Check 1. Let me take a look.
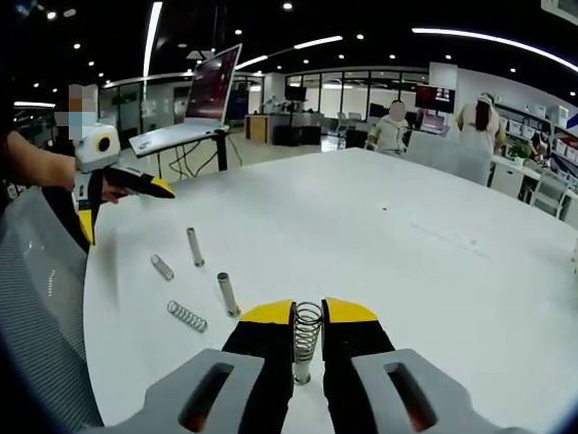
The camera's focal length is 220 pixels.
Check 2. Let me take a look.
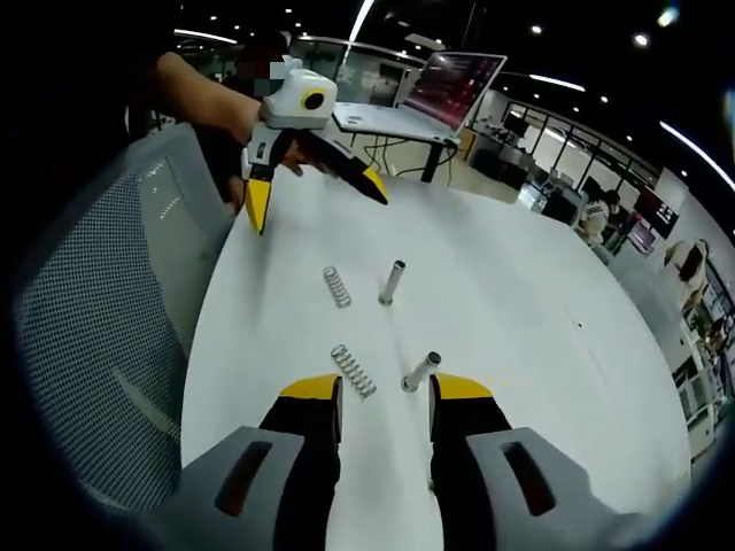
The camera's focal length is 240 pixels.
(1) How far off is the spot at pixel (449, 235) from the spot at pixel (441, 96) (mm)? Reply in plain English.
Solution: distance from the spot at pixel (441, 96) to the spot at pixel (449, 235) is roughly 373 mm
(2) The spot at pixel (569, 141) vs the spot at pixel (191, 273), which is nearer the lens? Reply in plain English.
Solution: Comparing the spot at pixel (569, 141) with the spot at pixel (191, 273), the nearer to the camera is the spot at pixel (191, 273).
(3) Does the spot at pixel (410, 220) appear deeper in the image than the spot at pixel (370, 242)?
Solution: Yes.
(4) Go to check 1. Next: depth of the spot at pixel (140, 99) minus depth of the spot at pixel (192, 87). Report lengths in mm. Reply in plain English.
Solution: The depth of the spot at pixel (140, 99) exceeds that of the spot at pixel (192, 87) by 3377 mm.
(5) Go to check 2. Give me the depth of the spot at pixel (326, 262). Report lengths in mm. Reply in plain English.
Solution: The spot at pixel (326, 262) appears at a camera distance of 307 mm.
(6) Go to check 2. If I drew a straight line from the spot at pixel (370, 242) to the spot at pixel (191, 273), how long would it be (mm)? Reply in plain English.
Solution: The 3D distance between the spot at pixel (370, 242) and the spot at pixel (191, 273) comes to 251 mm.
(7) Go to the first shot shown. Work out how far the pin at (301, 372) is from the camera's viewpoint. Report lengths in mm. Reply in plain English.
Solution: The depth of the pin at (301, 372) is 144 mm.
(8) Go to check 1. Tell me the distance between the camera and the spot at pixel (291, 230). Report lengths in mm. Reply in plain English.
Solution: Seen from the camera, the spot at pixel (291, 230) lies at a depth of 381 mm.
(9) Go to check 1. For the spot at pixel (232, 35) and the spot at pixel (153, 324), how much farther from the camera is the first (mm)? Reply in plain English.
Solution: Taking the spot at pixel (153, 324) as the reference, the spot at pixel (232, 35) is farther away by 3200 mm.
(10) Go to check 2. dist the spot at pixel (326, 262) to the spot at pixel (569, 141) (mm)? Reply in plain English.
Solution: The spot at pixel (326, 262) and the spot at pixel (569, 141) are 6319 mm apart.
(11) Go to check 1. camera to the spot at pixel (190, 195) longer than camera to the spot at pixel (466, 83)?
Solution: No.
